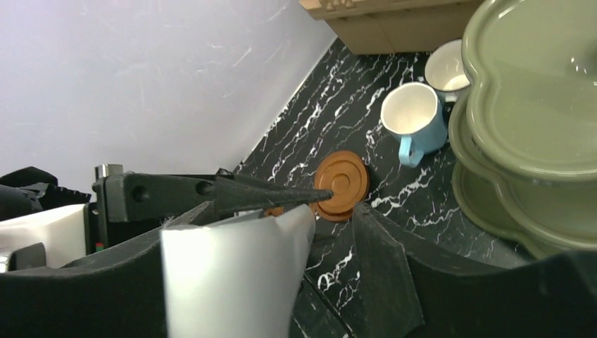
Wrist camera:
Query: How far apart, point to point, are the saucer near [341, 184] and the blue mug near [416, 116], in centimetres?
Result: 19cm
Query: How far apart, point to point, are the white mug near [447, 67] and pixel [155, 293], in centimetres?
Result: 48cm
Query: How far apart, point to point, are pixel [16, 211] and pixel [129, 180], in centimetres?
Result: 8cm
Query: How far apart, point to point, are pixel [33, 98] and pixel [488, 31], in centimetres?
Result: 67cm
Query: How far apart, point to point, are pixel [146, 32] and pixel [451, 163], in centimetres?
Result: 58cm
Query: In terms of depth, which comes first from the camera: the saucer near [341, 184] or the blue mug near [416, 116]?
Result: the blue mug
